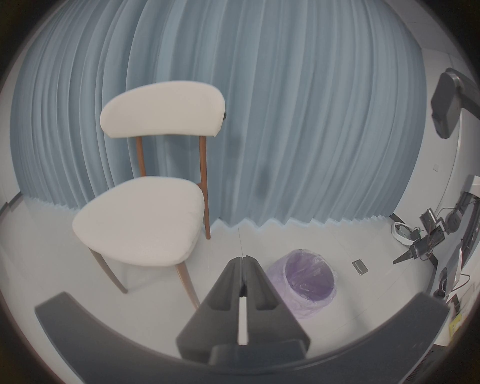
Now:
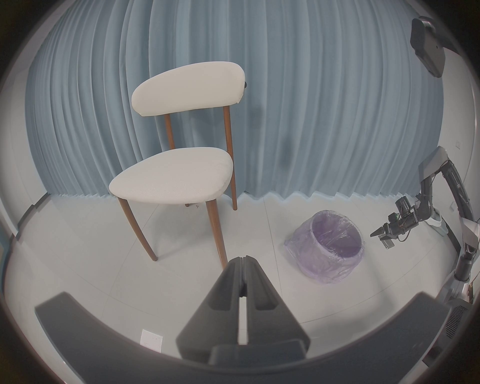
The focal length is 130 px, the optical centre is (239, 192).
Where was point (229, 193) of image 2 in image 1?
[203, 221]
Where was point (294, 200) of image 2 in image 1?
[269, 227]
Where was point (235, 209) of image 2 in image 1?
[208, 238]
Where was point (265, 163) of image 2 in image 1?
[241, 193]
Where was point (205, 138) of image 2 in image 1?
[179, 164]
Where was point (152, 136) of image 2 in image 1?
[123, 155]
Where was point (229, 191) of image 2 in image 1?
[202, 219]
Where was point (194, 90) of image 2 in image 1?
[167, 116]
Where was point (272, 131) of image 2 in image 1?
[250, 161]
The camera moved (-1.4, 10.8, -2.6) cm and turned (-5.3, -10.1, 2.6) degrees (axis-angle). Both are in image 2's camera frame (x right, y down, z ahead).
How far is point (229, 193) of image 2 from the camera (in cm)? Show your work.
Same point in image 1: (203, 221)
Lens distortion: small
Without the rotation = (203, 221) rotated by (5.3, 10.1, -2.6) degrees = (228, 209)
Parallax in y = 209 - 193 = 16 px
Pixels from centre = 209 - 192 = 17 px
Depth = (focal length * move down - pixels from centre * move ahead) / parallax = (130 * 10.8 - 17 * (-2.6)) / 16 = (1404 - (-44.2)) / 16 = 1448.2 / 16 = 90.5 cm
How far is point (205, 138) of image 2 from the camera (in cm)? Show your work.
Same point in image 1: (179, 164)
Lens distortion: too large to triangulate
Estimated depth ~ 70.5 cm
